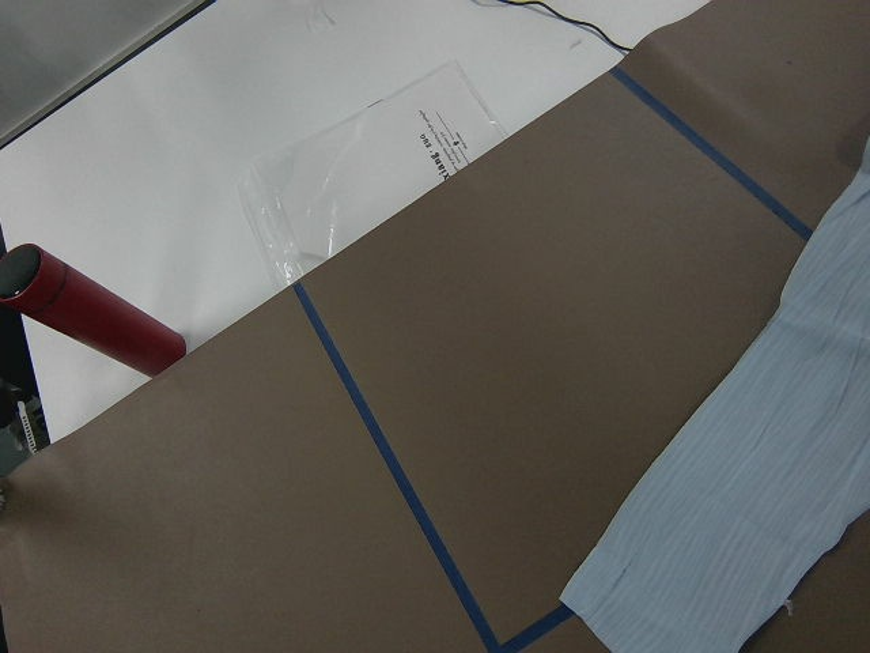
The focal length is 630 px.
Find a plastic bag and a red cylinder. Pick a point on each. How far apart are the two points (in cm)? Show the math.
Plastic bag: at (360, 177), depth ≈ 83.0 cm
Red cylinder: at (89, 320), depth ≈ 66.4 cm
Offset in the image plane ≈ 32.7 cm
Depth offset = 83.0 − 66.4 = 16.6 cm
Distance = √(offset in the image plane² + depth offset²) = √(32.7² + 16.6²) = 36.7 cm
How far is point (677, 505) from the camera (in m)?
0.48
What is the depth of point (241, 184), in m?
0.89
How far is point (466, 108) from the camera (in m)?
0.83
